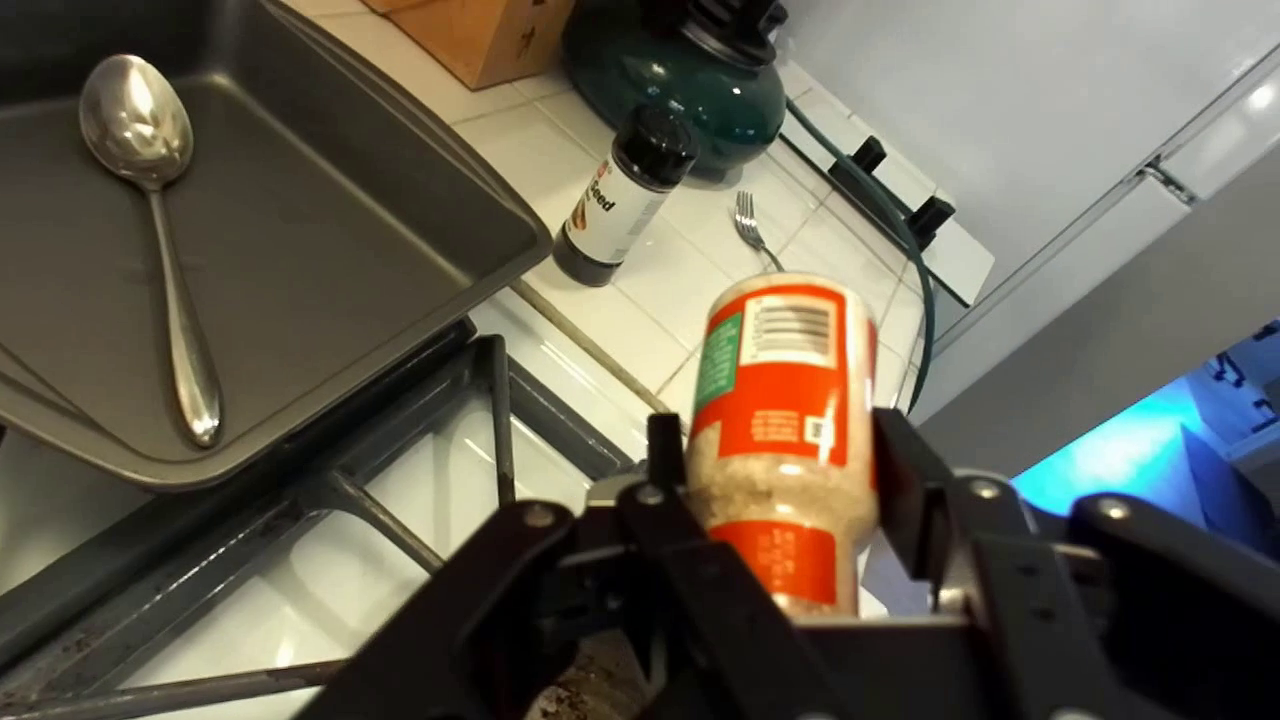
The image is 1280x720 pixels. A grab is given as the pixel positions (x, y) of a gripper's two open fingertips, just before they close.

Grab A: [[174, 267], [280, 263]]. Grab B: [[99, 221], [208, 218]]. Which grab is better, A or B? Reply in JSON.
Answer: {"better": "B", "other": "finger_hits_object"}

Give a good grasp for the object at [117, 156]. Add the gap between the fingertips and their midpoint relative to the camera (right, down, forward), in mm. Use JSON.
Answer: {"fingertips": [[118, 252], [202, 253]], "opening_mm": 29, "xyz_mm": [-197, -46, 300]}

